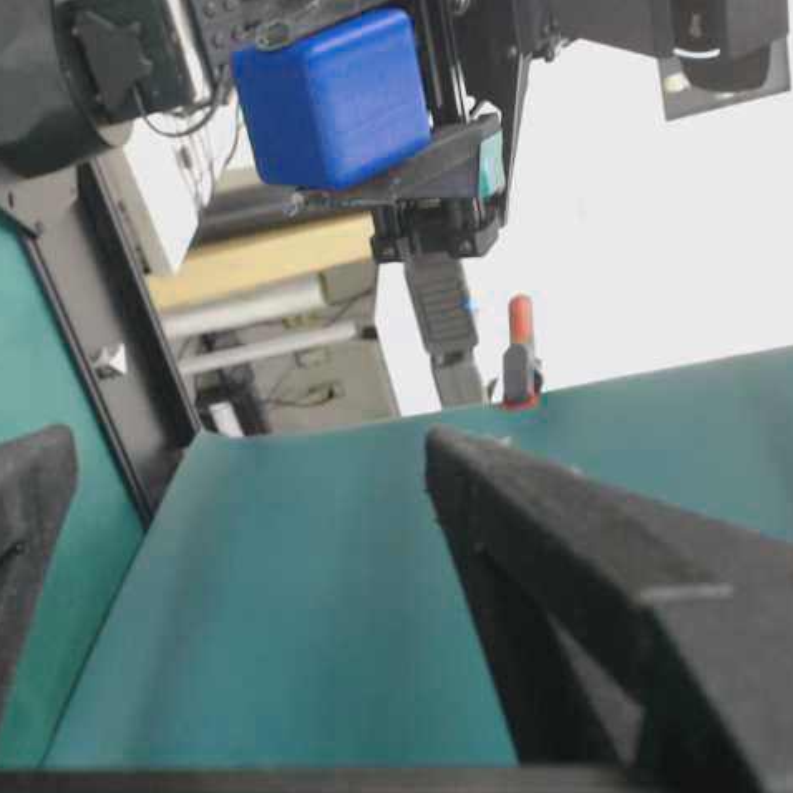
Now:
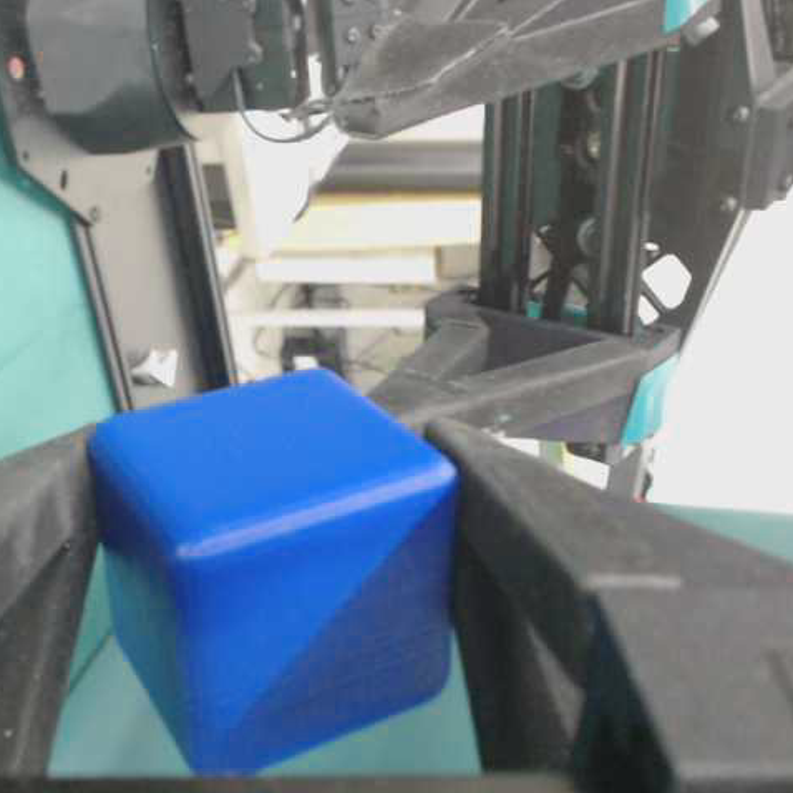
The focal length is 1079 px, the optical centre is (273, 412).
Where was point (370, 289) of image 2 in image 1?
[264, 328]
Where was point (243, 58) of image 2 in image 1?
[138, 72]
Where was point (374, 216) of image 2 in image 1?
[254, 256]
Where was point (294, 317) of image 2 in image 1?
[200, 362]
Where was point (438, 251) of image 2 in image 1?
[321, 276]
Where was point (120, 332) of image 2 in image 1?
[78, 331]
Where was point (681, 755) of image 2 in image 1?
on the gripper
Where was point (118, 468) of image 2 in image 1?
moved
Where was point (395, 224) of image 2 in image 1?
[275, 259]
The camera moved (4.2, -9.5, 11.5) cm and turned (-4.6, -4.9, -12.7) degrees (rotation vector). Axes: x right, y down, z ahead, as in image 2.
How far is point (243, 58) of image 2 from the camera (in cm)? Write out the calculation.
Same point in image 1: (138, 72)
Lens distortion: small
Corrected for the turn = (138, 72) rotated by (4.6, 4.9, 12.7) degrees = (317, -36)
Shift in y = -36 − 58 = -94 px
Pixels from centre = -36 − 412 = -448 px
Depth = (focal length × move down − pixels from centre × move ahead) ÷ shift = (1079 × (-9.5) − (-448) × 11.5) ÷ (-94) = (-10250.5 − (-5152)) ÷ (-94) = -5098.5 ÷ (-94) = 54.2 cm
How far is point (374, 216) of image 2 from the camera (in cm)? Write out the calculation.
Same point in image 1: (254, 256)
Lens distortion: small
Corrected for the turn = (254, 256) rotated by (4.6, 4.9, 12.7) degrees = (391, 176)
Shift in y = 176 − 216 = -40 px
Pixels from centre = 176 − 412 = -236 px
Depth = (focal length × move down − pixels from centre × move ahead) ÷ shift = (1079 × (-9.5) − (-236) × 11.5) ÷ (-40) = (-10250.5 − (-2714)) ÷ (-40) = -7536.5 ÷ (-40) = 188.4 cm
